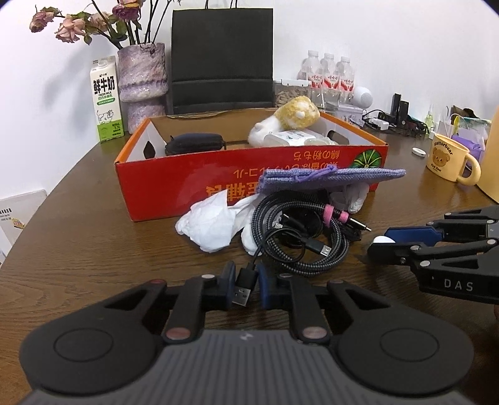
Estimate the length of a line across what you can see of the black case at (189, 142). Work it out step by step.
True size ≈ 7.9 cm
Edge pixels: (165, 145), (223, 139)
Size in the image = √((223 - 165)² + (145 - 139)²) = 58 px
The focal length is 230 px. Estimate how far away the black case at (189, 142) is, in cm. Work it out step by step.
Distance from the camera = focal length × true size / size in the image = 230 × 7.9 / 58 = 31.3 cm
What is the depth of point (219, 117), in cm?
41.5
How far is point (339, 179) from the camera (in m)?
0.191
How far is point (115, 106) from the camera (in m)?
0.506
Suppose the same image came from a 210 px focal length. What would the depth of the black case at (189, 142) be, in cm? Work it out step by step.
Distance from the camera = focal length × true size / size in the image = 210 × 7.9 / 58 = 28.6 cm
